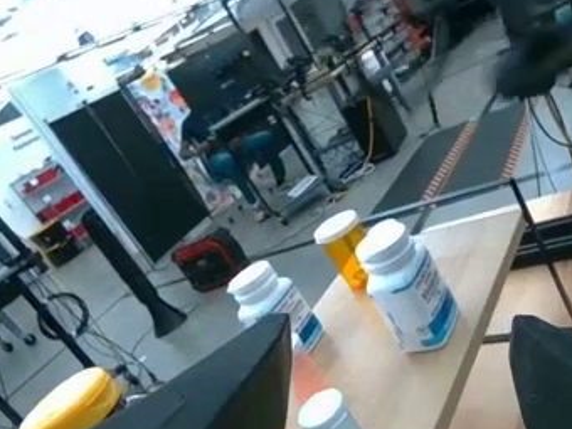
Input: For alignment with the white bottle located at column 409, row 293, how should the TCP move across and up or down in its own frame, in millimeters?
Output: Go 26 millimeters to the right and 98 millimeters down.
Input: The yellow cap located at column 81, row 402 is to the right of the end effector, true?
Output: No.
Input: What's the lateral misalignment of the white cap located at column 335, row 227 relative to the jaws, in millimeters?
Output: 28 millimeters to the left.
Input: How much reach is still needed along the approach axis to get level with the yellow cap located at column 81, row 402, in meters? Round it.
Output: Approximately 0.11 meters.
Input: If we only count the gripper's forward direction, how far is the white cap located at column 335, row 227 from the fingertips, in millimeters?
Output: Approximately 375 millimeters.
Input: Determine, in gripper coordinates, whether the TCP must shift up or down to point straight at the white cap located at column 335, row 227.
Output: In gripper coordinates, the vertical direction toward the white cap located at column 335, row 227 is down.
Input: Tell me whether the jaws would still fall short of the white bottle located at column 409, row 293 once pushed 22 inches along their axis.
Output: No.
